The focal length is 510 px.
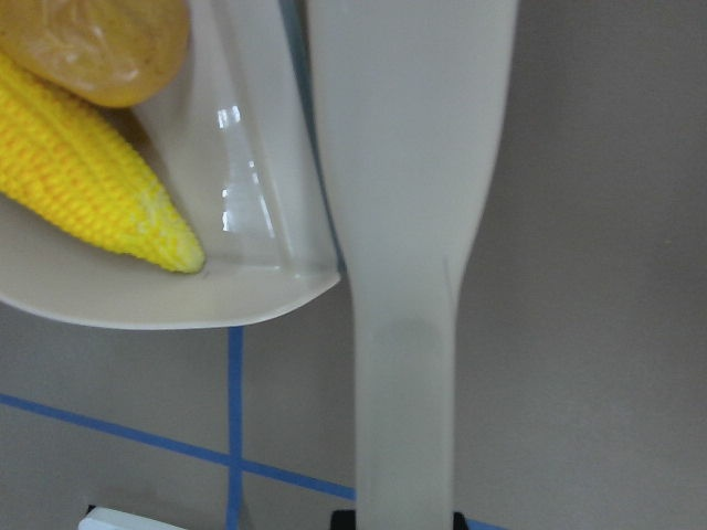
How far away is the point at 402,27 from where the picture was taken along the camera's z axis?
0.138 m

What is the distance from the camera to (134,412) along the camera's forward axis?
36.9cm

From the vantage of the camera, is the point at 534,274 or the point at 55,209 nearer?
the point at 55,209

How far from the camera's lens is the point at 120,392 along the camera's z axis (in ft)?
1.201

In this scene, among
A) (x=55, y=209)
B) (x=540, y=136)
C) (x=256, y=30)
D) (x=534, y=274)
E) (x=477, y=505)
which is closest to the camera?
(x=256, y=30)

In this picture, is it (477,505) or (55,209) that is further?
(477,505)

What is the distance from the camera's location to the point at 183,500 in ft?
1.270

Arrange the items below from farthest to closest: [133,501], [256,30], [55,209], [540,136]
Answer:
[133,501], [540,136], [55,209], [256,30]

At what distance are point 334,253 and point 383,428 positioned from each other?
8.9 cm

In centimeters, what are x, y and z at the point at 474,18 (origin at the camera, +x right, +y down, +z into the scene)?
(3.4, -7.0, 14.5)

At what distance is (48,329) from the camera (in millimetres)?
364

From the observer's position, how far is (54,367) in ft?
1.231

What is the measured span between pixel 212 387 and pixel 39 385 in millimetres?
152

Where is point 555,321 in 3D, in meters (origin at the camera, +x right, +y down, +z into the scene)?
(0.104, 0.030, 0.265)

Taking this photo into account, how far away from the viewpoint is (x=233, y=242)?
0.244 metres

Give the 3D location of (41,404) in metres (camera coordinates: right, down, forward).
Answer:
(-0.242, 0.109, 0.393)

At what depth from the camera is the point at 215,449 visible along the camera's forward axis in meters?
0.361

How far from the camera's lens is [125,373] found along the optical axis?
0.359 meters

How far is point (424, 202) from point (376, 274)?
0.025m

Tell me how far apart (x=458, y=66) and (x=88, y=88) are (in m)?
0.142

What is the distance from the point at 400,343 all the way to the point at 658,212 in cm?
16.1

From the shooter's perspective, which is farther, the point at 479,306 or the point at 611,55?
the point at 479,306

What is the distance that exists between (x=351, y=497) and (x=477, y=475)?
88 millimetres
